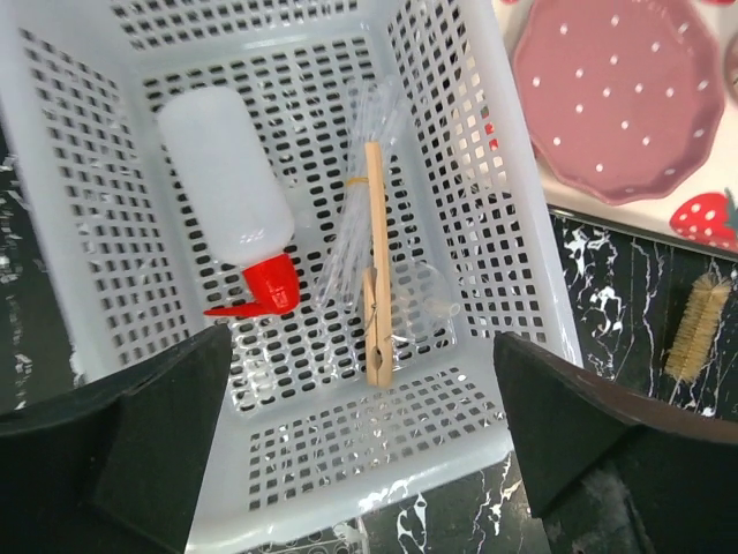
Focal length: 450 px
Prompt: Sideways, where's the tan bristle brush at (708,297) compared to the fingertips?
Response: right 29.5 centimeters

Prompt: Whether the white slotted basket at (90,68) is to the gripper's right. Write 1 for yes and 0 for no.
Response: 0

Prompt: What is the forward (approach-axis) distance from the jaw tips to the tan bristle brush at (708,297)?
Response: 16.0 centimeters

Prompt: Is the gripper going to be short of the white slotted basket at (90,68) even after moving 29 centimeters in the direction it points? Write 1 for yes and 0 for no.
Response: 0

